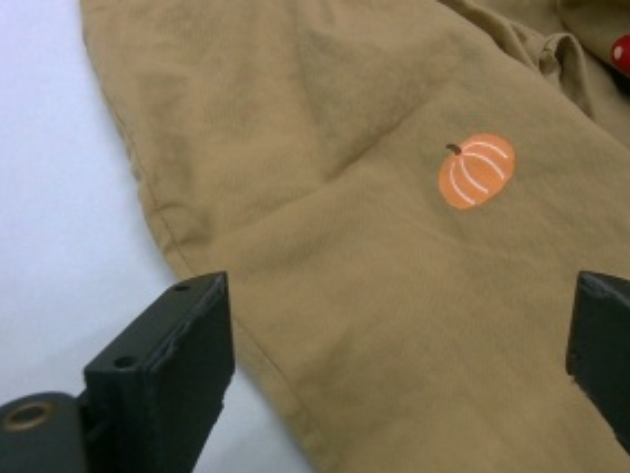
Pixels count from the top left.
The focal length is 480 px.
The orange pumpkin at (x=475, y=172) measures 0.026 m across.
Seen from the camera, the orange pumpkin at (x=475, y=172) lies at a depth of 0.176 m.
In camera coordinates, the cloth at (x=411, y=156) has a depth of 0.186 m.
